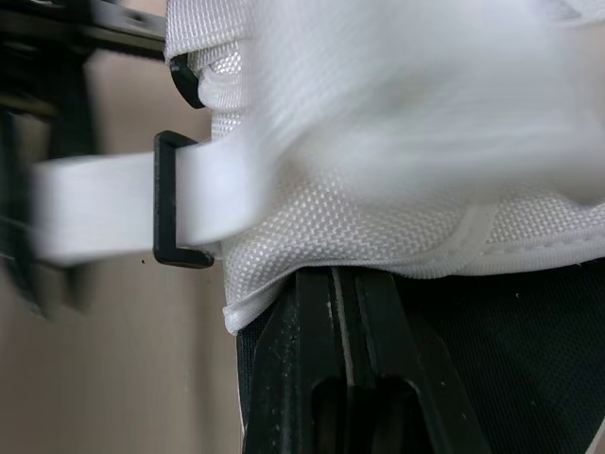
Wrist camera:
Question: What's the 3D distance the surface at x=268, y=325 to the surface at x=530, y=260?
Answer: Around 5.9 cm, point to point.

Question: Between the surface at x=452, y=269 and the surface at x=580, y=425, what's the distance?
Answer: Estimated: 4.2 cm.

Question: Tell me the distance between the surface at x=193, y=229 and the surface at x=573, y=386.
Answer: Straight line: 8.8 cm.

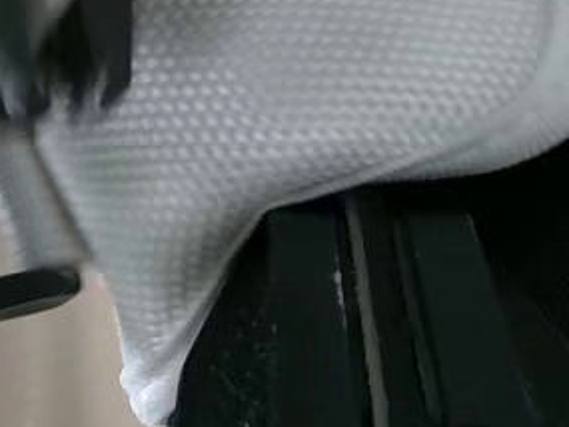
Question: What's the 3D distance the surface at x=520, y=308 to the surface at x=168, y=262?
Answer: Around 3.3 cm, point to point.

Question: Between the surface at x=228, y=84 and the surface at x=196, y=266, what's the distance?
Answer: Estimated: 1.8 cm.

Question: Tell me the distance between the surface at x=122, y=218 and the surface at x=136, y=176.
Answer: Straight line: 0.5 cm.

